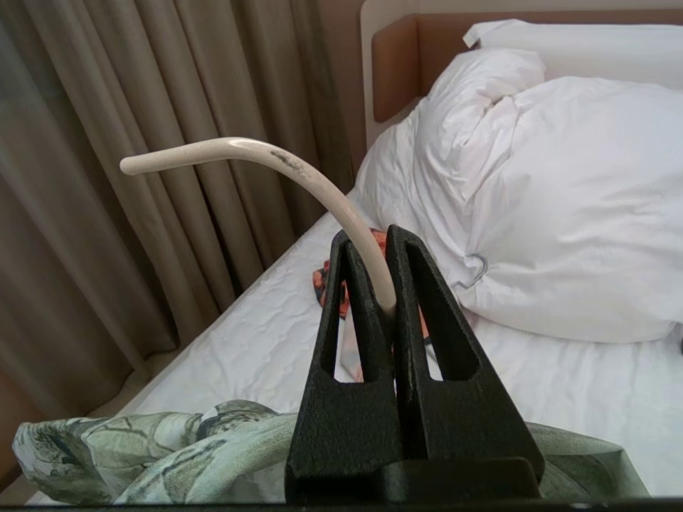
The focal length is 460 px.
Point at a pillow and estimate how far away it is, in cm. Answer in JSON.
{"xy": [631, 215], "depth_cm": 87.4}
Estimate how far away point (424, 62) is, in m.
1.67
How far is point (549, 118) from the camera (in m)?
1.00
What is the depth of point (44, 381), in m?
1.60
